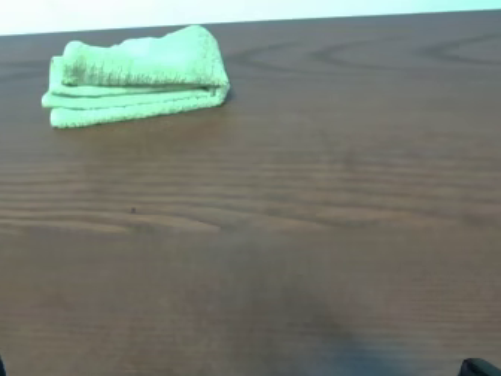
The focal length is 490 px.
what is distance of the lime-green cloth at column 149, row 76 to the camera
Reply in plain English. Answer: The lime-green cloth at column 149, row 76 is at a depth of 0.419 m.
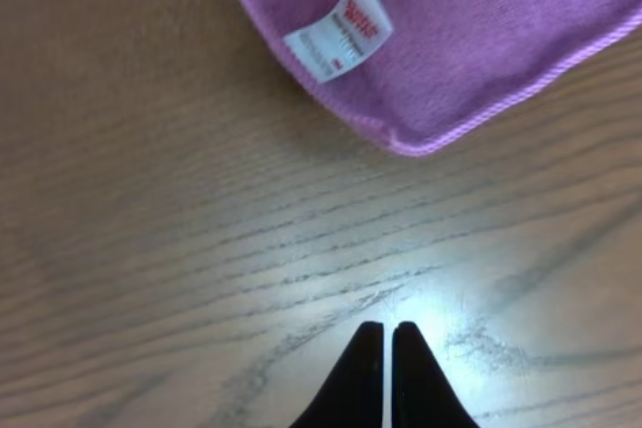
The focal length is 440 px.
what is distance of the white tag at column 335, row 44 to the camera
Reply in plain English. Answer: The white tag at column 335, row 44 is at a depth of 0.151 m.
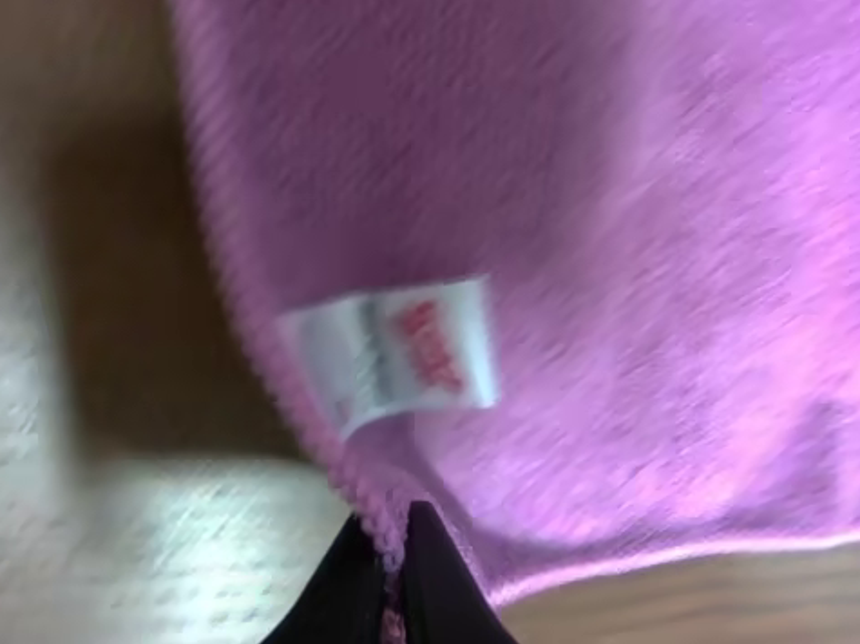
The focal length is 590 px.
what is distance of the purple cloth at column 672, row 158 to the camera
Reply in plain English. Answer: The purple cloth at column 672, row 158 is at a depth of 0.114 m.
